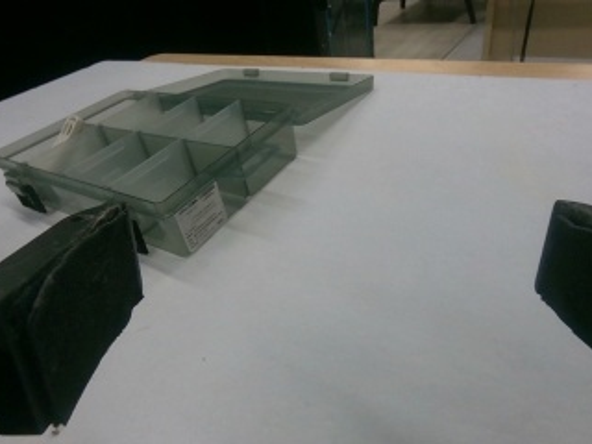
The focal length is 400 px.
Input: What distance separates the spot at pixel (278,95) from the camera, in inches? Round it.
Output: 16 inches
Input: The spot at pixel (350,185) is how far from the camera, in inches? Round it.
Output: 11 inches
Input: What is the distance between the camera and the spot at pixel (406,263), in inches? Round it.
Output: 8 inches
Input: How far does the spot at pixel (111,420) lie from the point of view of this shot, in inches? Round it.
Output: 7 inches
Input: Could you estimate how far the spot at pixel (407,217) is from the camera, in inches? Round it.
Output: 9 inches
Input: What's the 3D distance the spot at pixel (352,49) to the spot at pixel (306,246), in inches? Round it.
Output: 74 inches
